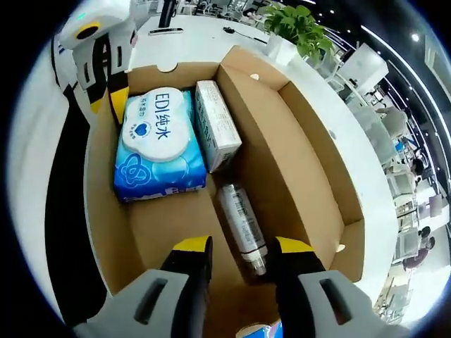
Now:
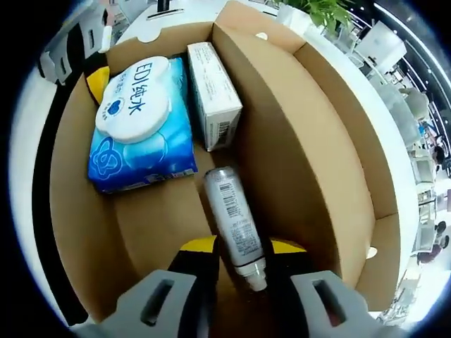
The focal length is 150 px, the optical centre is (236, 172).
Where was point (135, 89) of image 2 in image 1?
[159, 116]
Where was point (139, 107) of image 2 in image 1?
[165, 134]
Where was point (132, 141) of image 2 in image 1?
[160, 160]
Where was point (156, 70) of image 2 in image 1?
[174, 102]
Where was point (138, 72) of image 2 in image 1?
[158, 101]
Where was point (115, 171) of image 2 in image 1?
[143, 182]
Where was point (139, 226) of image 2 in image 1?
[153, 230]
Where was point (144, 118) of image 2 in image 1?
[171, 144]
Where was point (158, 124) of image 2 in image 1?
[181, 151]
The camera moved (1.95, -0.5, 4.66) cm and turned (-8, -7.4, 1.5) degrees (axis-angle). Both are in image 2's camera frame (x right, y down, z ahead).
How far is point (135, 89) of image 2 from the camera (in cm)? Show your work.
Same point in image 1: (159, 116)
Lens distortion: too large to triangulate
Depth by eye ~ 9.3 cm
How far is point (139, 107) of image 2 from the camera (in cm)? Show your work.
Same point in image 1: (165, 134)
Lens distortion: too large to triangulate
Depth by eye ~ 8.8 cm
